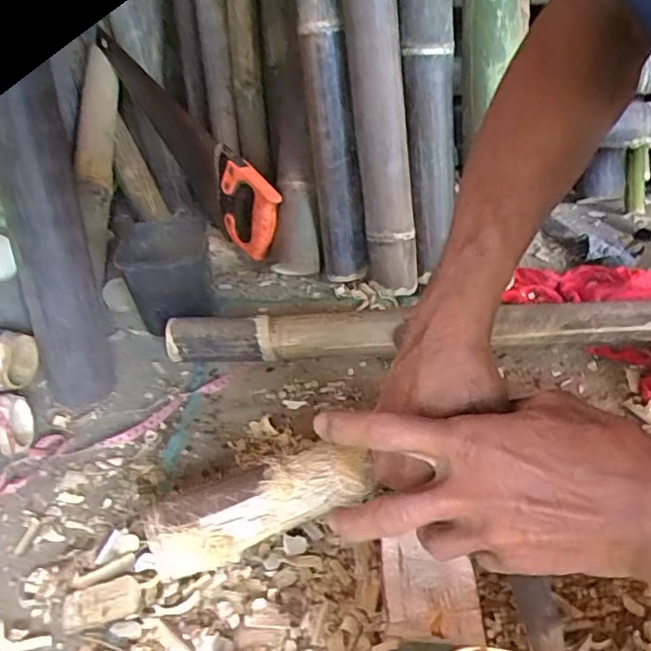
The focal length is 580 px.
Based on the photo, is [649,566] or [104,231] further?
[104,231]

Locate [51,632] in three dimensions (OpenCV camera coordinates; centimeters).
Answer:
(-22.6, 25.3, 47.8)

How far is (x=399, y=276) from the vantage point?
2.622 ft

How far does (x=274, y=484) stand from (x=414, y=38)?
0.564m

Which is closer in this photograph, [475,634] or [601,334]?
[475,634]

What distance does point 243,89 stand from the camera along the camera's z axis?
0.984 m

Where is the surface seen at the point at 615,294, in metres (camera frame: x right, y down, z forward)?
(0.369, -0.040, 0.736)

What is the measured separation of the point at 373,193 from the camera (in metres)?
0.771

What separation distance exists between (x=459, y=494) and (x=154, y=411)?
46.5 centimetres

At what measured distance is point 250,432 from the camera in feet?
2.077

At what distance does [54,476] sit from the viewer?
60.5cm

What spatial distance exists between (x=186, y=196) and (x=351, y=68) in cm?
36.5

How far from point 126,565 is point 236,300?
0.407 m

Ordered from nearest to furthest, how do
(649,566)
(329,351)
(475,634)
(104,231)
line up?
(649,566) < (475,634) < (329,351) < (104,231)

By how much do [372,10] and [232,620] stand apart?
0.679 metres

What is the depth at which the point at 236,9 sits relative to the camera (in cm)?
97.9

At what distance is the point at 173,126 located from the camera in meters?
0.901

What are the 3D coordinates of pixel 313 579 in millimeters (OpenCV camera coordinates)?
(-10, 220, 503)

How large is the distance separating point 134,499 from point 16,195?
0.314 meters

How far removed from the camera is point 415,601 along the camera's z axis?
1.481 ft

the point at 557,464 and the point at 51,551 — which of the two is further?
the point at 51,551

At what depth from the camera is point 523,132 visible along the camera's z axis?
1.065 ft

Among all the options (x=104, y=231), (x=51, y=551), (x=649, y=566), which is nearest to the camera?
(x=649, y=566)
